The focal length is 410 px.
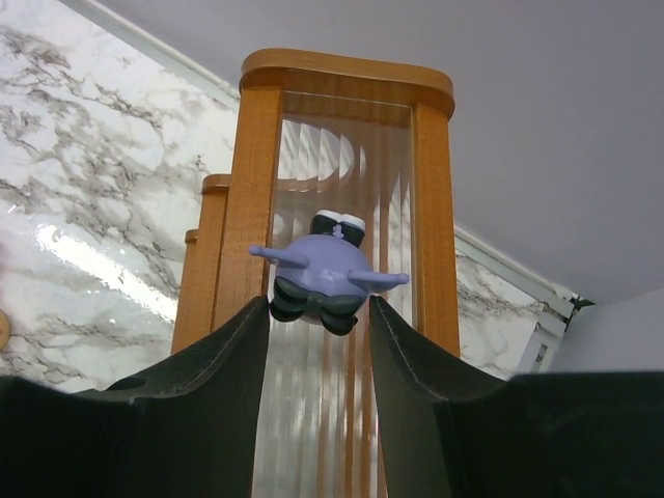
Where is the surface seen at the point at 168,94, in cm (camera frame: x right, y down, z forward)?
(-21.4, -20.2, 52.2)

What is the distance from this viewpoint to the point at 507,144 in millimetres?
385

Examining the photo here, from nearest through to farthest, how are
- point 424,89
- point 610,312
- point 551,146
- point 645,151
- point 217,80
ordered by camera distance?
point 424,89
point 645,151
point 551,146
point 610,312
point 217,80

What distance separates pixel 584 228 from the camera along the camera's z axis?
0.424 m

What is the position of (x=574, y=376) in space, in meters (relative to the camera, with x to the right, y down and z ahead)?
(0.021, 0.011, 0.035)

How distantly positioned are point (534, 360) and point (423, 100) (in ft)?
1.374

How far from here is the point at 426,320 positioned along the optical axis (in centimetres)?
17.5

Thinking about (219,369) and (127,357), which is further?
(127,357)

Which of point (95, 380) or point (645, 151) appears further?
point (95, 380)

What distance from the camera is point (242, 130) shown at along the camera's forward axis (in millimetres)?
191

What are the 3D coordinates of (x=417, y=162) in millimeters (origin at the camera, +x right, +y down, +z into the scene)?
(40, -43, 198)

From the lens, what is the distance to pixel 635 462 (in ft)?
0.099

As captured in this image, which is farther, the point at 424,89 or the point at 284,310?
the point at 424,89

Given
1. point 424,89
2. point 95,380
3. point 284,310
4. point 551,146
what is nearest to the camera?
point 284,310

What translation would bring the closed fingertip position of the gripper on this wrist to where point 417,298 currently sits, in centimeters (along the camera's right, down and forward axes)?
(4.3, 0.1, 3.1)

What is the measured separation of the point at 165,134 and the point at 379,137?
0.382m

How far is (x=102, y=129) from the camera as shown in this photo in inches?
19.50

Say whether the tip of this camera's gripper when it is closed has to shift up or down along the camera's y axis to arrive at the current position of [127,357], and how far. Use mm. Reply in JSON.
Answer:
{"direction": "down", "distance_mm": 92}

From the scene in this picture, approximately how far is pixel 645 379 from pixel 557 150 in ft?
1.255

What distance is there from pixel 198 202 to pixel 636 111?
430 mm

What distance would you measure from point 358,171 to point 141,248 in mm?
343

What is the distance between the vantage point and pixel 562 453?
31 mm

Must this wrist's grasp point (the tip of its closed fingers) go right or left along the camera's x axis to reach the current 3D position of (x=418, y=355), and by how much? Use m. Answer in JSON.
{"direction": "right", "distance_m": 0.024}

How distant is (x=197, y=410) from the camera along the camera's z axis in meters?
0.066

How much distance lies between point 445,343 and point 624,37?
0.240m

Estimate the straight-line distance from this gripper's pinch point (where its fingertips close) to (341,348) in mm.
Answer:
48

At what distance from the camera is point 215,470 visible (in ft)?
0.251
